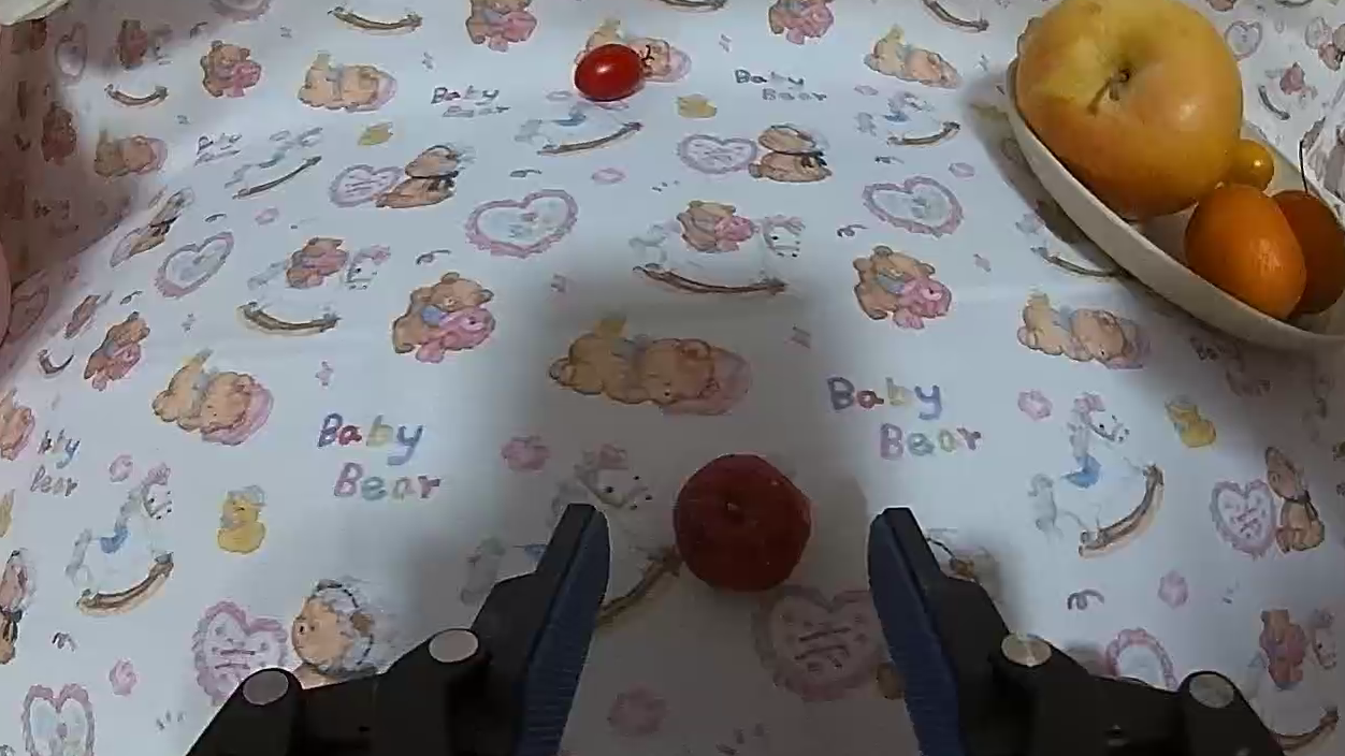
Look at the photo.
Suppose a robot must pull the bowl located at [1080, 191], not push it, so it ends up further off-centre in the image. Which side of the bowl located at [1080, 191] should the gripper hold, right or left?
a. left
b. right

b. right

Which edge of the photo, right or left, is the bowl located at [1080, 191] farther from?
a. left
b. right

a. left

